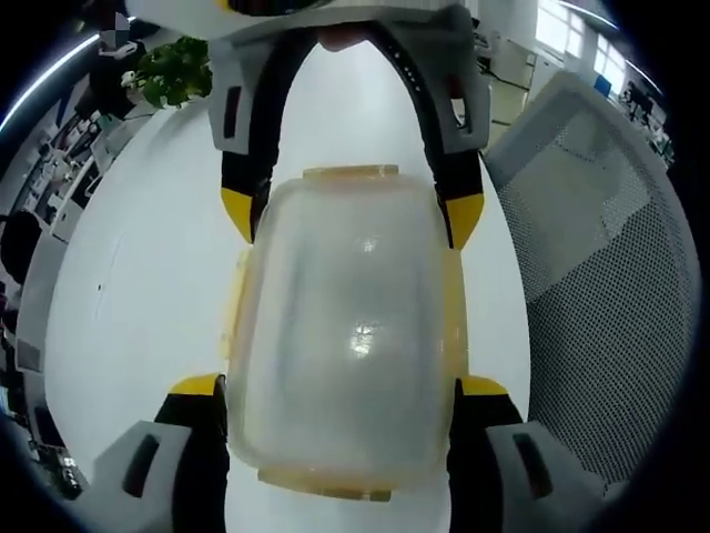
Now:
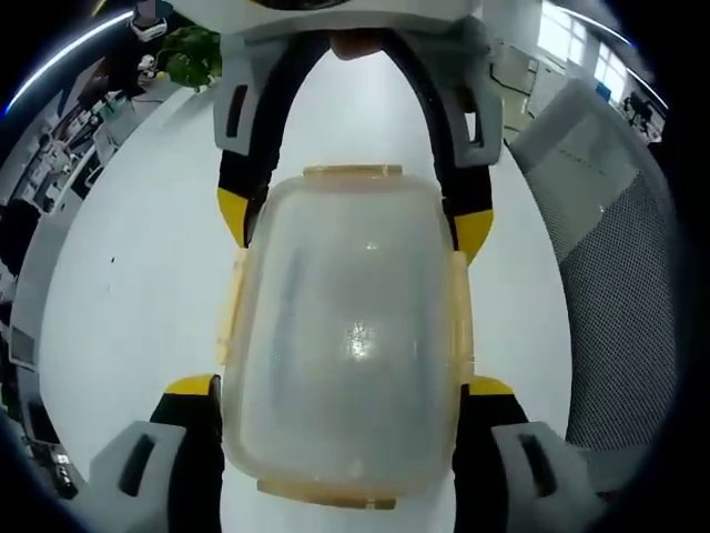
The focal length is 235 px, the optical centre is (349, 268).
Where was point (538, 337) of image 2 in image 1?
hidden
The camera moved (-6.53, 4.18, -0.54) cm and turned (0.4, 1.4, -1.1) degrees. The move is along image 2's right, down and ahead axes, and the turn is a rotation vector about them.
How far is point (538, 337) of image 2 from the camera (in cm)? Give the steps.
Match in image 1: hidden, so can't triangulate
Estimated depth ≈ 14.6 cm
